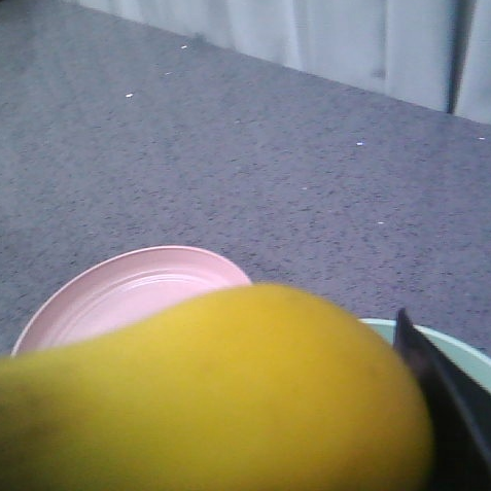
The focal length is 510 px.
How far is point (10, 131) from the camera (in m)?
0.682
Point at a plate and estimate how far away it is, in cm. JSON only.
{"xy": [140, 282], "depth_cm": 46.2}
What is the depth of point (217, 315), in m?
0.078
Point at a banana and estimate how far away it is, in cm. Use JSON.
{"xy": [254, 387], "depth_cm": 6.9}
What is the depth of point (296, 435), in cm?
6.6
